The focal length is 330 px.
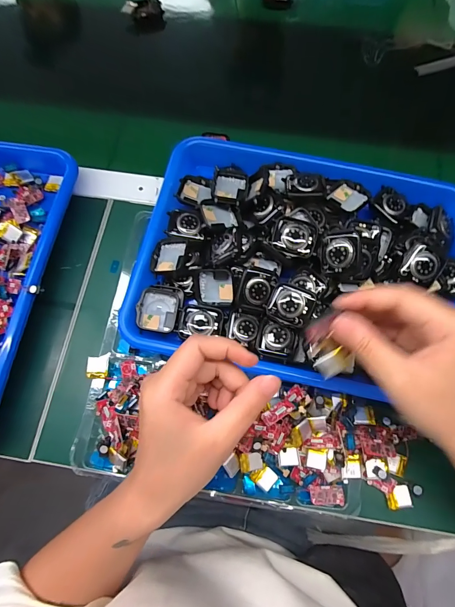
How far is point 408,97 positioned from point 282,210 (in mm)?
998

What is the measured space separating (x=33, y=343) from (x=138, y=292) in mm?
129

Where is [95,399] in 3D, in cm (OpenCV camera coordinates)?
(-12.7, 9.3, 31.7)

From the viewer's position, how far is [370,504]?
281 mm

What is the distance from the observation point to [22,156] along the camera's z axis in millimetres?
417

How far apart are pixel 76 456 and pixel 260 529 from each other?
0.890 feet

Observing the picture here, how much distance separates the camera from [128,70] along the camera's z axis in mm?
1537

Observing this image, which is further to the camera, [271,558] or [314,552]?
[314,552]

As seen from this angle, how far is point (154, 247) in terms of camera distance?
0.340 meters

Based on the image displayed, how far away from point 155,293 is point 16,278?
0.507 feet

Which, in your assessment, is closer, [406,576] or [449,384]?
[449,384]

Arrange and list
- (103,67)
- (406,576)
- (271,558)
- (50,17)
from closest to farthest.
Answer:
1. (271,558)
2. (406,576)
3. (50,17)
4. (103,67)

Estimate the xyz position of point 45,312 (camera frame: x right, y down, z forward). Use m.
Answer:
(-0.193, 0.011, 0.357)

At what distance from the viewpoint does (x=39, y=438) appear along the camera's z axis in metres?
0.324

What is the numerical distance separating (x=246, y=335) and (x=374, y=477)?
17.3 centimetres

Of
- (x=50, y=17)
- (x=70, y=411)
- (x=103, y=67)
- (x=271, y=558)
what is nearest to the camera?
(x=271, y=558)

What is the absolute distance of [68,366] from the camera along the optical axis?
1.145 ft

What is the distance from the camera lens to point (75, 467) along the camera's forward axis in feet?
0.973

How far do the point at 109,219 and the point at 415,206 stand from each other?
0.339 m

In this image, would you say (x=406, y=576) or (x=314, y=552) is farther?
(x=406, y=576)

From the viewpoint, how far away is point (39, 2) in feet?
3.835

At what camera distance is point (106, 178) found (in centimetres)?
42.8

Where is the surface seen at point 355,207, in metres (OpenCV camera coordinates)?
(0.130, -0.096, 0.340)
